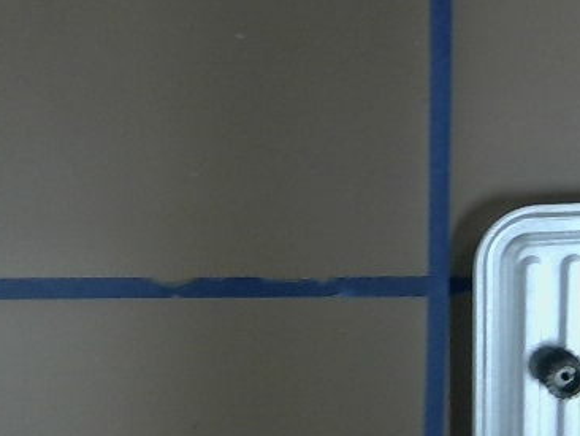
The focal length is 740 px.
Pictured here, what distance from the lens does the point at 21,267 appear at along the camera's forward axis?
1.164ft

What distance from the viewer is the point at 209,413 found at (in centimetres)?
36.1

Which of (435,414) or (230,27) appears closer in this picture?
(230,27)

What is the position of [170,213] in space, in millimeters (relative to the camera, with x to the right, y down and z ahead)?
(-55, -2, 346)

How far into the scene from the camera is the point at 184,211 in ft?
1.135

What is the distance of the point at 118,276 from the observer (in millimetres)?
353

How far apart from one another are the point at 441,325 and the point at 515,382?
46mm

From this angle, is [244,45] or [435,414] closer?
[244,45]

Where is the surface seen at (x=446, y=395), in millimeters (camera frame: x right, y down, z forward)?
(76, 86, 352)

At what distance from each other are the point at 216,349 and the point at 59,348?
0.073m

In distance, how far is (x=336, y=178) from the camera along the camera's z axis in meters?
0.340

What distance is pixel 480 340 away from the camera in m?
0.342

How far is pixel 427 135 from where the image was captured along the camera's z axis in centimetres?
33.5

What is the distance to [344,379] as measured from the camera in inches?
13.98

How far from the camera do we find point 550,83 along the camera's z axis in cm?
32.7

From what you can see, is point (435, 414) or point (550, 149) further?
point (435, 414)

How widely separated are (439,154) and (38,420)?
22.9 centimetres

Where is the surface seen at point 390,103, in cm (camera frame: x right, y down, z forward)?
(4.6, -5.2, 33.3)

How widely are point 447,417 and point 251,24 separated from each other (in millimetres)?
207

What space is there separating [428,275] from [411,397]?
0.201ft

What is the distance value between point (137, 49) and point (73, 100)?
37 millimetres
